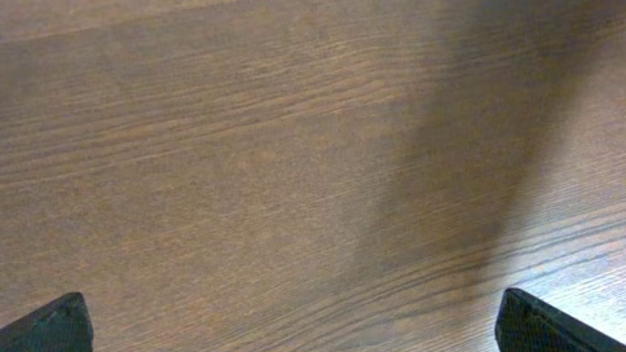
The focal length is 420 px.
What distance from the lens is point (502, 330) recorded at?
3.81 inches

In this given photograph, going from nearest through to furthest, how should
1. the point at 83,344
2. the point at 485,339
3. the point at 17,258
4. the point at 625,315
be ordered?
the point at 83,344, the point at 17,258, the point at 485,339, the point at 625,315

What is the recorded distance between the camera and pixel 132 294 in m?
0.271

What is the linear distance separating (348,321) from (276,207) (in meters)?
0.094

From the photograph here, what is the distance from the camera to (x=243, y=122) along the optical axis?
30.5 centimetres

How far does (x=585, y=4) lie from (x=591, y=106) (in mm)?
100

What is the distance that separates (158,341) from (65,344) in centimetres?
20.5

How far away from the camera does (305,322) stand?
0.953ft

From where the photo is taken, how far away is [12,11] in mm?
285

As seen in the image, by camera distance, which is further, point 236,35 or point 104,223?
point 236,35

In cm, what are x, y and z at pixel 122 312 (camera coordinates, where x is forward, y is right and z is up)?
(26.8, -12.3, -8.8)

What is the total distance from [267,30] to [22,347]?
28.8 cm

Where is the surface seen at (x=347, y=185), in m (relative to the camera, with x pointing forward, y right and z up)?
(0.313, 0.025, -0.007)

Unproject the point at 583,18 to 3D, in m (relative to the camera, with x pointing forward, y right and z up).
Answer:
(0.385, 0.247, 0.144)

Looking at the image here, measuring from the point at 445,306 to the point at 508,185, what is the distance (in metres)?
0.109

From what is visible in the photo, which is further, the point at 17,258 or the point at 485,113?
the point at 485,113

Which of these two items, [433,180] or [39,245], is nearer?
[39,245]

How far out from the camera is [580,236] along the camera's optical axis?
34.5 centimetres

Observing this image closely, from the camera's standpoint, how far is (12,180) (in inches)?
10.52

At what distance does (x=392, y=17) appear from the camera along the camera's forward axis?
1.131ft

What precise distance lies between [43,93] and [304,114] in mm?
184

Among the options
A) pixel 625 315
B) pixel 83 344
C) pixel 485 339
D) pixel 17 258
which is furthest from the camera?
pixel 625 315

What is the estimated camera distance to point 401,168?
32.4cm
